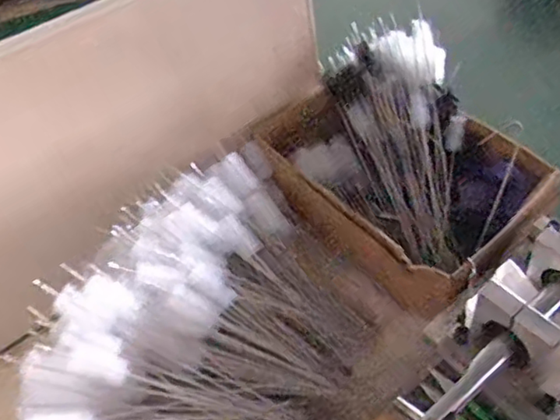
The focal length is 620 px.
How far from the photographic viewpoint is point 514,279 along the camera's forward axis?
463 mm

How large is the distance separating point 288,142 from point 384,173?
0.112 metres

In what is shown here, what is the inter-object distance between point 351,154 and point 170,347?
0.959 feet

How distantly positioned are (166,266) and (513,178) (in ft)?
1.155

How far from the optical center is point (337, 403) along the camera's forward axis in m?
0.536

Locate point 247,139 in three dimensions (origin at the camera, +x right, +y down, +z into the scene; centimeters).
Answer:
(-3.4, -7.6, 68.0)

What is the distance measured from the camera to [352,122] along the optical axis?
2.231ft

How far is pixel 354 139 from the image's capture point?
67.7 cm

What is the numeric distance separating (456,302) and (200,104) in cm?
35.6

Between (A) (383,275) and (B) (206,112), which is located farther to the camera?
(B) (206,112)

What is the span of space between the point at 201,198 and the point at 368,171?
197 mm

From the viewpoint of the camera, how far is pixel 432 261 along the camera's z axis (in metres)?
0.611

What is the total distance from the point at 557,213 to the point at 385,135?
0.687 ft

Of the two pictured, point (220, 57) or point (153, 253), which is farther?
point (220, 57)

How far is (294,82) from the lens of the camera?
70.4 centimetres

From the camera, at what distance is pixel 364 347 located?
22.66 inches

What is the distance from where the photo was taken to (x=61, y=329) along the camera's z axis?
0.450 metres

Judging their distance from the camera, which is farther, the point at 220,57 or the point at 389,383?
the point at 220,57

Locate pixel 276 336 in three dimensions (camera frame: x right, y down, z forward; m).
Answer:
(-0.002, 0.111, 0.549)

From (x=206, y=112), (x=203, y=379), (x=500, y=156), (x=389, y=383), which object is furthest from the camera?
(x=206, y=112)

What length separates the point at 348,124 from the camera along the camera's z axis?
681 mm

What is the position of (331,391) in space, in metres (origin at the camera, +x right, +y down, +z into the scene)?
(0.045, 0.159, 0.541)

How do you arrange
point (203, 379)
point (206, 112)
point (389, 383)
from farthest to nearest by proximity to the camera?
point (206, 112)
point (389, 383)
point (203, 379)
